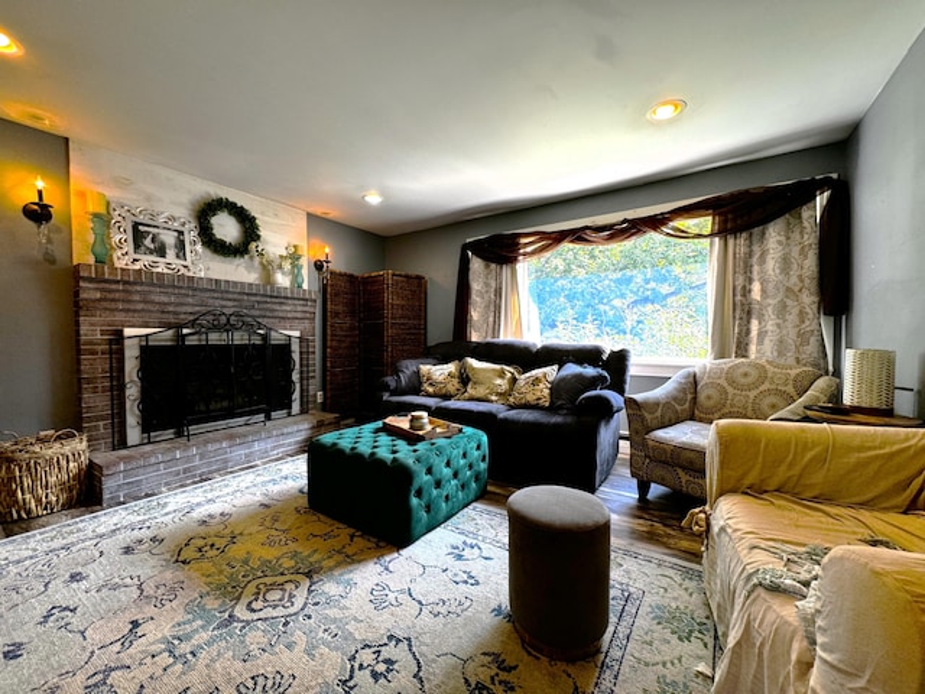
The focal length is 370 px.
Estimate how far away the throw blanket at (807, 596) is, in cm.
95.4
